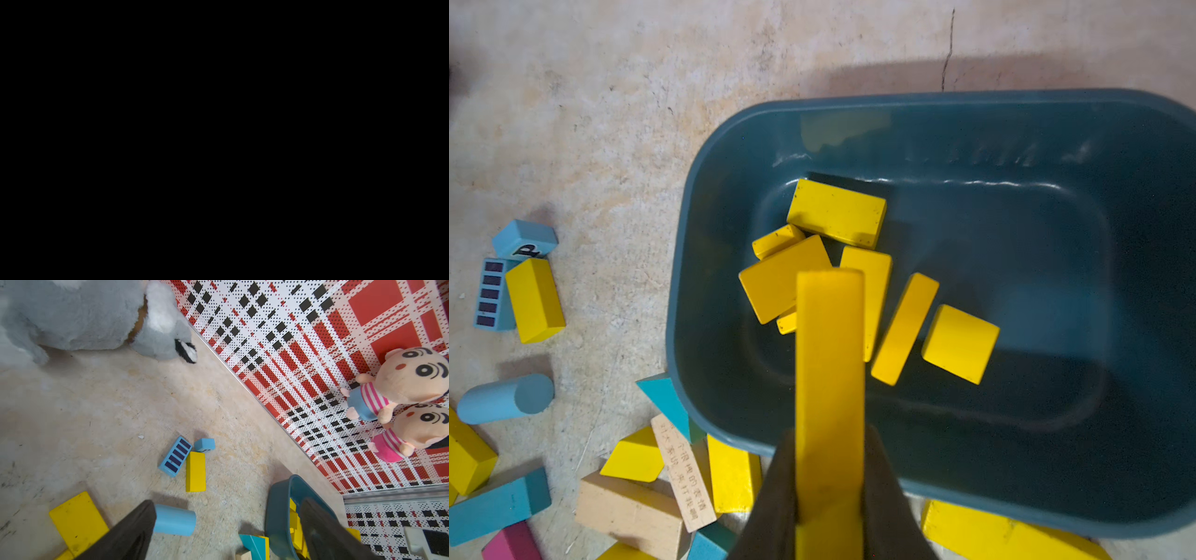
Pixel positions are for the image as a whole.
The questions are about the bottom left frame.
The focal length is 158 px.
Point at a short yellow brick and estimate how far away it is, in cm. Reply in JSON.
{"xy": [195, 471], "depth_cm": 26.6}
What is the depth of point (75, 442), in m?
0.19
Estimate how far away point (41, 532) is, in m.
0.15
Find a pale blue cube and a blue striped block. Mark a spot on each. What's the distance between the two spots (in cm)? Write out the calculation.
Pale blue cube: pixel (204, 445), depth ~ 28.2 cm
Blue striped block: pixel (174, 456), depth ~ 25.3 cm
Offset in the image plane ~ 4.5 cm
Depth offset = 28.2 - 25.3 = 2.9 cm
Straight-line distance = sqrt(offset in the image plane**2 + depth offset**2) = sqrt(4.5**2 + 2.9**2) = 5.4 cm
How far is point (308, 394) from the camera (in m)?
0.52
